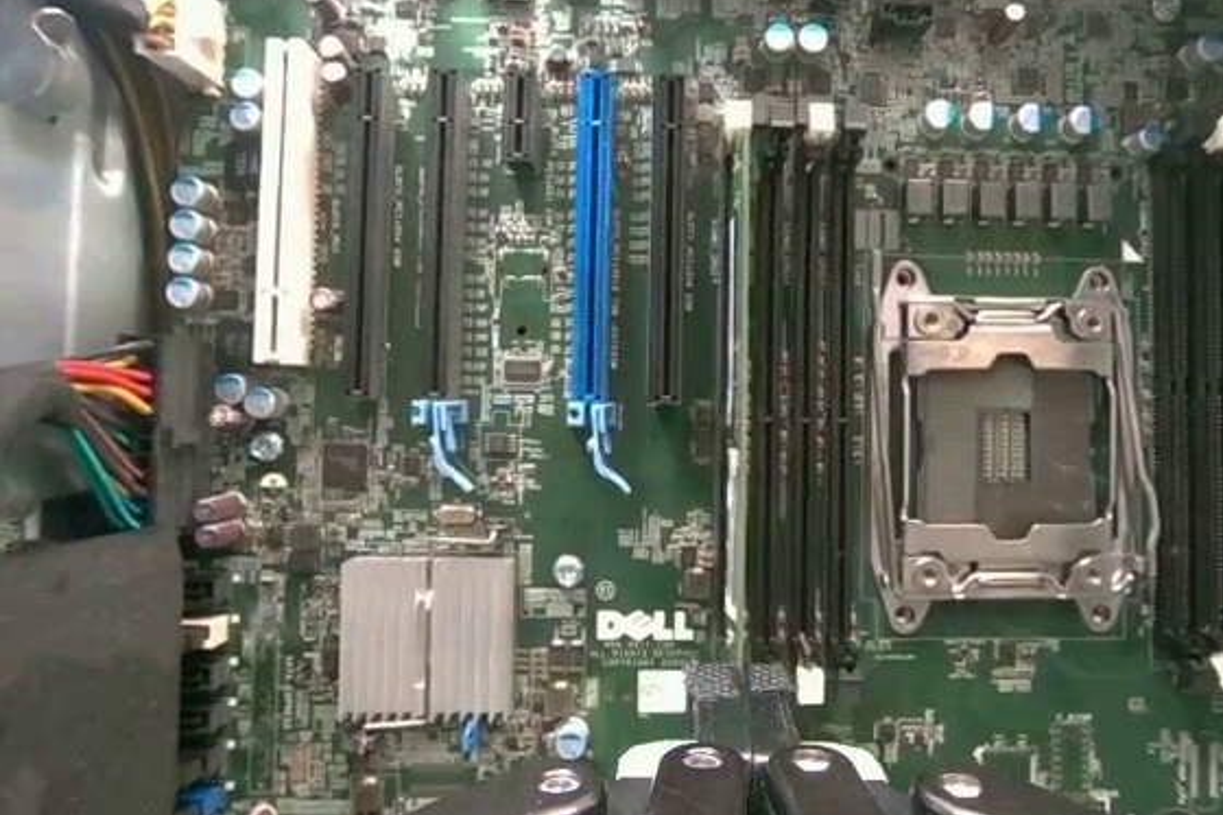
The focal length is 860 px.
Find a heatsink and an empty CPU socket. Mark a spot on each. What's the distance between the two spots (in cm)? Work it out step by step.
Heatsink: at (426, 632), depth ~ 22.7 cm
Empty CPU socket: at (1007, 424), depth ~ 24.2 cm
Difference across the image ~ 16.8 cm
Depth difference = 24.2 - 22.7 = 1.5 cm
Total distance = sqrt(difference across the image**2 + depth difference**2) = sqrt(16.8**2 + 1.5**2) = 16.9 cm
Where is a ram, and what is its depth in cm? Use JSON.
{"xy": [741, 383], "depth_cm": 21.9}
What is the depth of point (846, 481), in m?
0.239
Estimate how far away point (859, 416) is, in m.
0.241
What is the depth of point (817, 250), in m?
0.241
